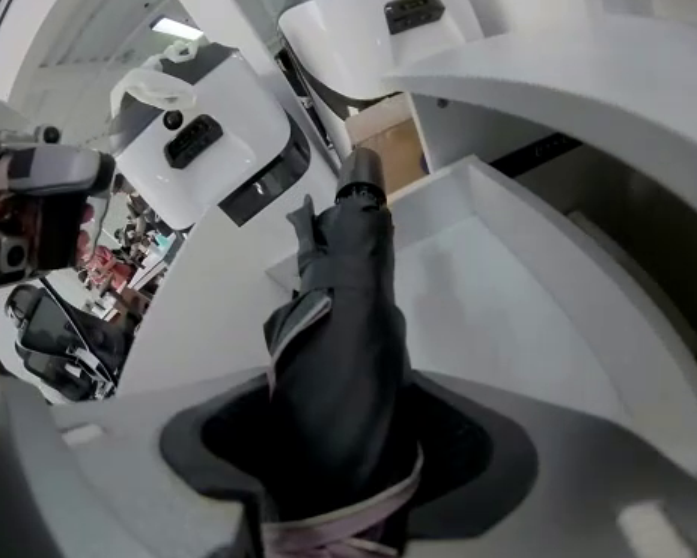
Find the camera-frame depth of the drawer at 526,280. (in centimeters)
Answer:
21.1 centimeters
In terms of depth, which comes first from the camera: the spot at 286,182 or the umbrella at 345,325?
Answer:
The umbrella at 345,325
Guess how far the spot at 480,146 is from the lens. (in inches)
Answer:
9.5 inches
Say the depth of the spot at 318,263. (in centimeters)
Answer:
11.1 centimeters
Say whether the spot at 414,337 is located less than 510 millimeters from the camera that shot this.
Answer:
Yes
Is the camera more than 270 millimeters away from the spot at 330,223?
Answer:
No
